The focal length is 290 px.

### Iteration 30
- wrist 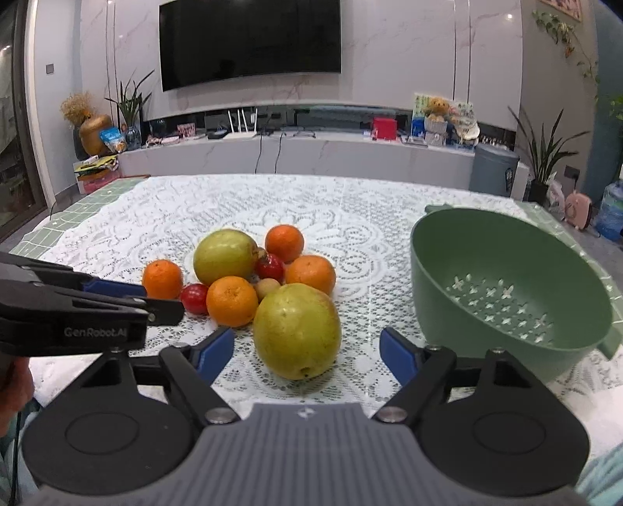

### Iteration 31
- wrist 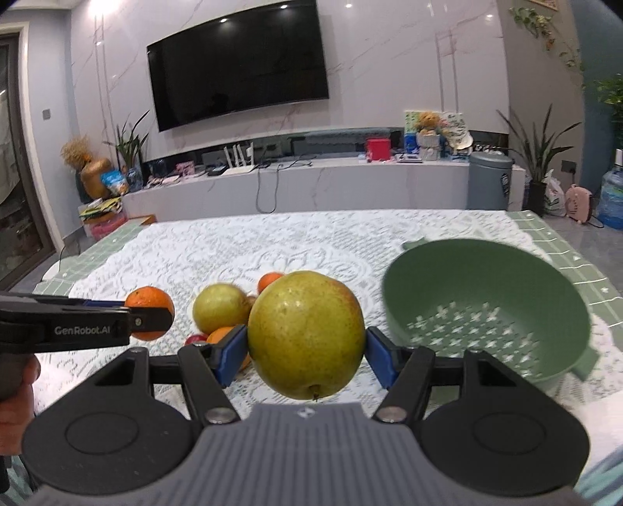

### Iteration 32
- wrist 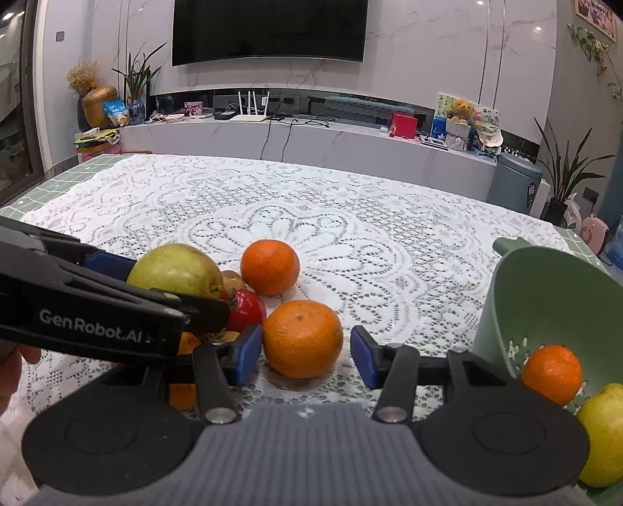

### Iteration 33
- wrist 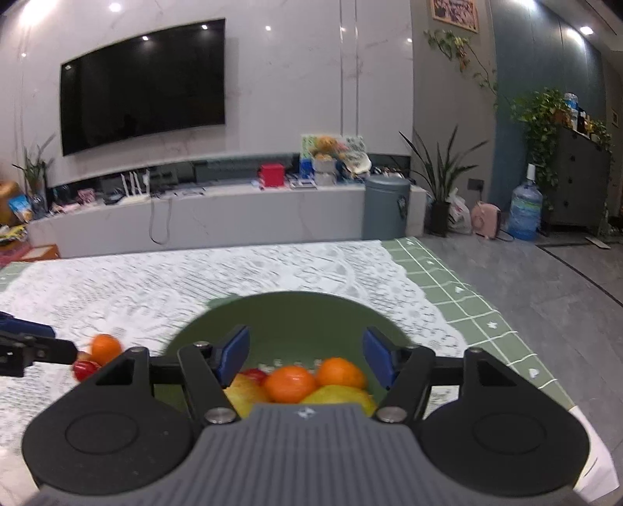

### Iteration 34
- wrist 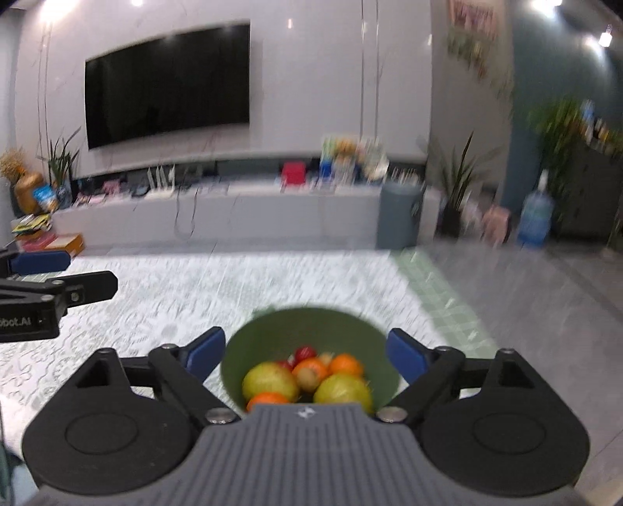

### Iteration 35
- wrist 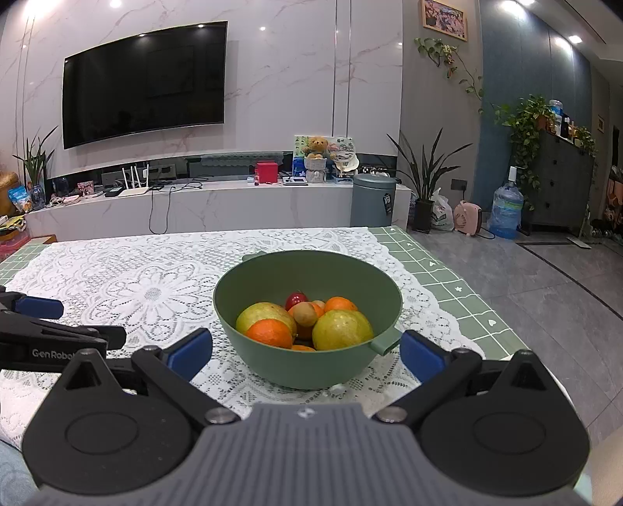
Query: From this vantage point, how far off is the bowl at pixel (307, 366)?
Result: Approx. 0.23 m.
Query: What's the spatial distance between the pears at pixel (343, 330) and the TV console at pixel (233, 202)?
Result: Approx. 1.53 m.
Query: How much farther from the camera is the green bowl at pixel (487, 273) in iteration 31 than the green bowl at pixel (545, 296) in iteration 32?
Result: 0.12 m.
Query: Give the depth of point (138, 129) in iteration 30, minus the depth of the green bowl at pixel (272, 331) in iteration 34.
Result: 1.48 m.
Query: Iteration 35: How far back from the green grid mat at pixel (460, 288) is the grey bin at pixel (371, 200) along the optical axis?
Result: Approx. 1.09 m.
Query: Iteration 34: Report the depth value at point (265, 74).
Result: Approx. 1.56 m.
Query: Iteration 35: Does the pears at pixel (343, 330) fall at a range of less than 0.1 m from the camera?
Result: No.
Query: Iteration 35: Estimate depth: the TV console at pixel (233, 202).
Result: Approx. 1.68 m.
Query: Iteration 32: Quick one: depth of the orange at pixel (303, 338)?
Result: Approx. 0.15 m.
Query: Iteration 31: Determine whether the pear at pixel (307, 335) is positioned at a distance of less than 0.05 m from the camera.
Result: No.
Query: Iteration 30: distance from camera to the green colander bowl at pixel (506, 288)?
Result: Approx. 0.28 m.
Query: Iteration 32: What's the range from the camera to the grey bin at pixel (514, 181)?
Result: Approx. 1.08 m.
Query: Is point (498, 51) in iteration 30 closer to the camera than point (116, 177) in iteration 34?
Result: Yes.
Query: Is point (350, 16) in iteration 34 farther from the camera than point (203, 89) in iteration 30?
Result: No.
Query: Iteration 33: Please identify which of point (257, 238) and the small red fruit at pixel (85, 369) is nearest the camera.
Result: The small red fruit at pixel (85, 369).
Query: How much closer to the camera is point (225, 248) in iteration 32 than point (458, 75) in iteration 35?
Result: 1.45 m.
